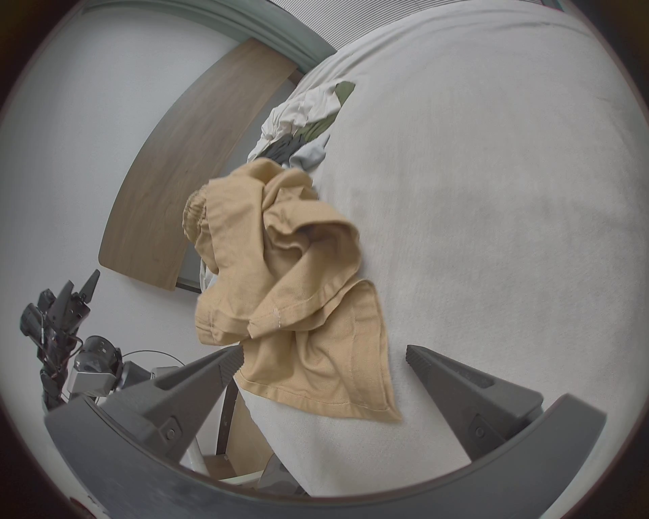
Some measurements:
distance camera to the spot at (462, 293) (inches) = 3
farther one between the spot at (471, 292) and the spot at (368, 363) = spot at (368, 363)
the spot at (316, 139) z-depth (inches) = 11
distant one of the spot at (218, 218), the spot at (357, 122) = spot at (357, 122)
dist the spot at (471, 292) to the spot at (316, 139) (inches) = 13
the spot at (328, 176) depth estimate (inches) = 9
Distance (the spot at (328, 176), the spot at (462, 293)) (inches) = 8
